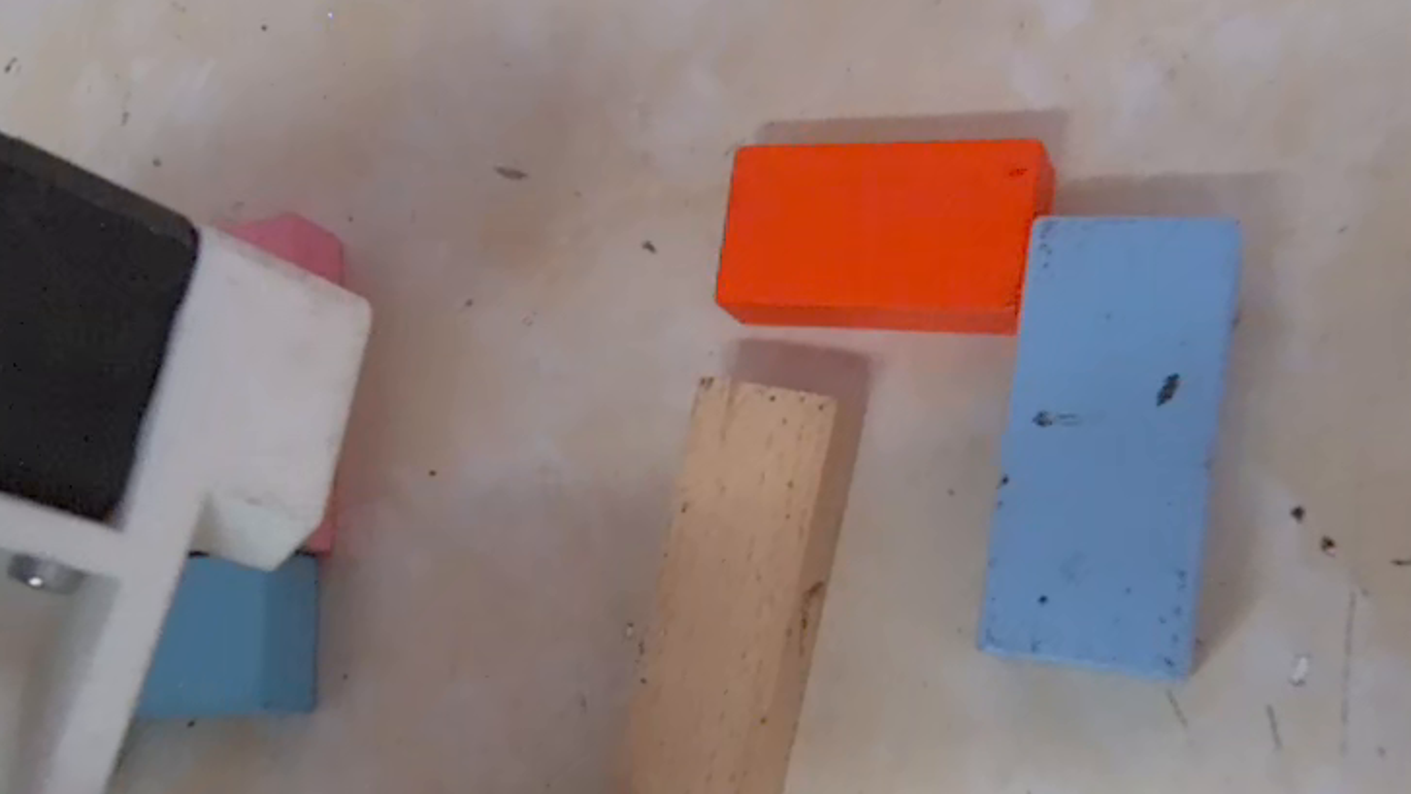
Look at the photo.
### Could you tell me the width of the orange block at (874, 237)? A rough figure will do.
3 cm

### what depth is the orange block at (874, 237) at
A rough figure will do.
20 cm

### What's the minimum gripper opening that fits around the light blue block at (1132, 286)? A rough figure will do.
3 cm

### Give an estimate of the overall length of the orange block at (874, 237). A rough figure will do.
5 cm

### Quick question, how long is the light blue block at (1132, 286)? A rough figure will do.
6 cm

